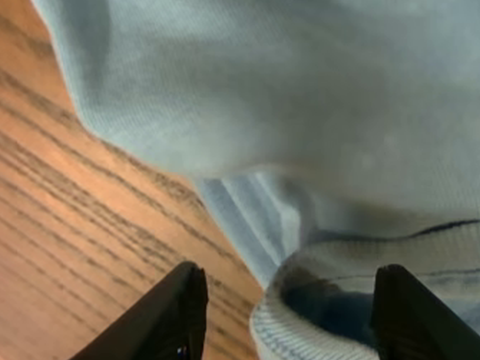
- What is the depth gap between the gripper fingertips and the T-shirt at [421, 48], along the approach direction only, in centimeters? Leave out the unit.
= 3.3
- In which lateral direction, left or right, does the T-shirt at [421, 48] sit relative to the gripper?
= right
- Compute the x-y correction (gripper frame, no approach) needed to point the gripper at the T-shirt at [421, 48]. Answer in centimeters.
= 3.1 right, then 4.1 up
